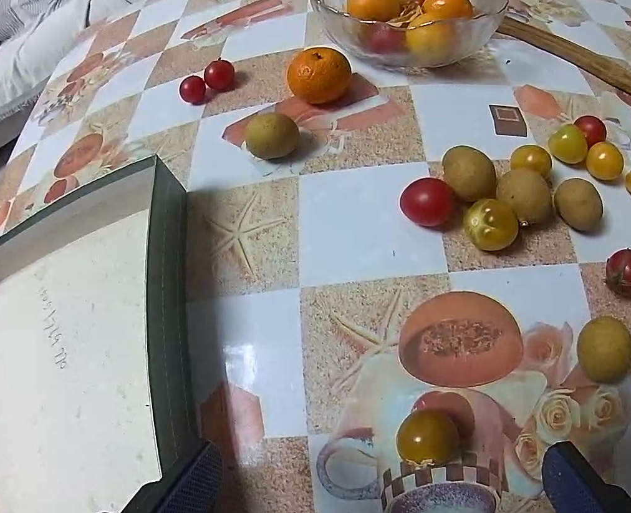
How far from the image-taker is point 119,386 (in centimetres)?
16.4

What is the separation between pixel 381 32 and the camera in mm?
187

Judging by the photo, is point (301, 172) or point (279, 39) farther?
point (279, 39)

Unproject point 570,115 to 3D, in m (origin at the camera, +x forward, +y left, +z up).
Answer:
(0.191, -0.151, 0.097)

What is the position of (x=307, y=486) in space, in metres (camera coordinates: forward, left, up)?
(0.133, 0.006, -0.090)

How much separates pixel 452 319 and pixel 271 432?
0.293 feet

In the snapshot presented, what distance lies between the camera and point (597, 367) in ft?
0.379

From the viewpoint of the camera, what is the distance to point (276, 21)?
0.926ft

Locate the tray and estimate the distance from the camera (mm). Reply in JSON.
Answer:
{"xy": [65, 342], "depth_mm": 182}

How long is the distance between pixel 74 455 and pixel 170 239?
0.122 m

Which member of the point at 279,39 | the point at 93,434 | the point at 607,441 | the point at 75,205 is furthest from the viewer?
the point at 279,39

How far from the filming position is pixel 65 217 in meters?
0.199

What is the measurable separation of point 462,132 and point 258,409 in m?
0.174

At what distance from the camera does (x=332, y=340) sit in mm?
157

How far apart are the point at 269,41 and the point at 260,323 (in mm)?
223

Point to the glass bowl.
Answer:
[408,5]

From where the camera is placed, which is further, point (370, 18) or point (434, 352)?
point (370, 18)

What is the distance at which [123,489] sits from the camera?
14.1 centimetres

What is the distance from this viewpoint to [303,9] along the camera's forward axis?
0.939ft

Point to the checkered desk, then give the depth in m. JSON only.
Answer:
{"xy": [352, 255], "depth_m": 0.173}
